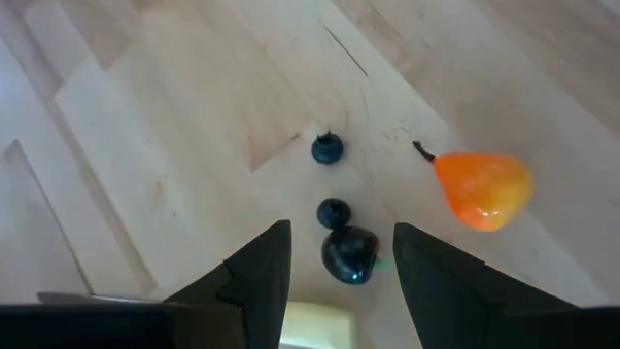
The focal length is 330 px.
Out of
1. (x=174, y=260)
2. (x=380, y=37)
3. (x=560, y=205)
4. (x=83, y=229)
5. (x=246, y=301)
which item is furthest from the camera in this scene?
(x=83, y=229)

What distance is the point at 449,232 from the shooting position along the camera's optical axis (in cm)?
14.6

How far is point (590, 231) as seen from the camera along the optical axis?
13.0cm

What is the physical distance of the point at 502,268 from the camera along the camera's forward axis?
0.138 meters

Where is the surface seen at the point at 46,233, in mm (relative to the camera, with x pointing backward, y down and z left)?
(-223, 39, 177)

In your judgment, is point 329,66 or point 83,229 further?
point 83,229

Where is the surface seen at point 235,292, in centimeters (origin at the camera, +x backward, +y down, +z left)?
(-6.2, 2.2, 1.4)

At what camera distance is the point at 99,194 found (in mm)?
211

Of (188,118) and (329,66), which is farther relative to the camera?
(188,118)

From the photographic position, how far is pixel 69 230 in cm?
21.7

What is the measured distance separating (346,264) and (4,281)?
0.248 m

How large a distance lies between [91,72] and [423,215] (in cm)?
22.7

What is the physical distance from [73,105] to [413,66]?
0.719ft

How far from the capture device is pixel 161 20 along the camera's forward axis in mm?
207

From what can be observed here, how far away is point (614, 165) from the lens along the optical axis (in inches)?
5.09

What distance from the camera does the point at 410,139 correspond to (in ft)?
0.507

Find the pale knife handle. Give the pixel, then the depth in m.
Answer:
(315, 328), 0.148 m

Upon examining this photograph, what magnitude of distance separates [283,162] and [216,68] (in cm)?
6.9
